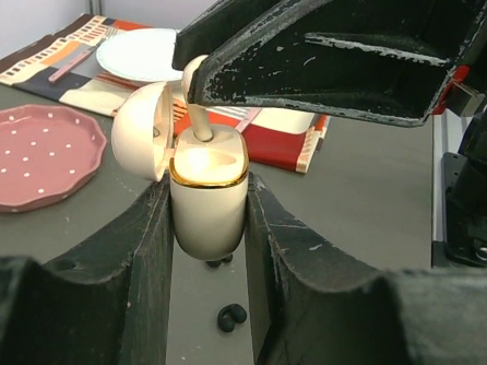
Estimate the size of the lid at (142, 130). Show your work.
Physical size: about 2.5 cm
Edges: (142, 87), (142, 176)
Size in pixels = 176 - 87 = 89 px
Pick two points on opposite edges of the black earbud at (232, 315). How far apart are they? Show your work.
Physical size: about 2.8 cm
Edges: (218, 326), (243, 307)
Size in pixels = sqrt((243 - 218)^2 + (326 - 307)^2) = 31 px
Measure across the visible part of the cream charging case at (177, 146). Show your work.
Physical size: about 4.9 cm
Edges: (137, 91), (242, 232)
Size in pixels = sqrt((242 - 137)^2 + (232 - 91)^2) = 176 px
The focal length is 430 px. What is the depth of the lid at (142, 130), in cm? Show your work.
Distance from the camera = focal length * physical size / size in pixels = 430 * 2.5 / 89 = 12.1 cm
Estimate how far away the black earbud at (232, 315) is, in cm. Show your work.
Distance from the camera = focal length * physical size / size in pixels = 430 * 2.8 / 31 = 38.8 cm
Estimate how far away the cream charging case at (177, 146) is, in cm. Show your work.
Distance from the camera = focal length * physical size / size in pixels = 430 * 4.9 / 176 = 12.0 cm
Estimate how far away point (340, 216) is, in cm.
49.5
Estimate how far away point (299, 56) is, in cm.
13.1
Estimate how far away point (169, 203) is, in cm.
12.3
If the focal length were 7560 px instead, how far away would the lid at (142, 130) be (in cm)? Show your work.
Distance from the camera = focal length * physical size / size in pixels = 7560 * 2.5 / 89 = 212.4 cm
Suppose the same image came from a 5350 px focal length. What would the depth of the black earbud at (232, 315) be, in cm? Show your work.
Distance from the camera = focal length * physical size / size in pixels = 5350 * 2.8 / 31 = 483.2 cm
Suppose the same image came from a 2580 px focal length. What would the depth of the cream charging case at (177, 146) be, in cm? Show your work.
Distance from the camera = focal length * physical size / size in pixels = 2580 * 4.9 / 176 = 71.8 cm
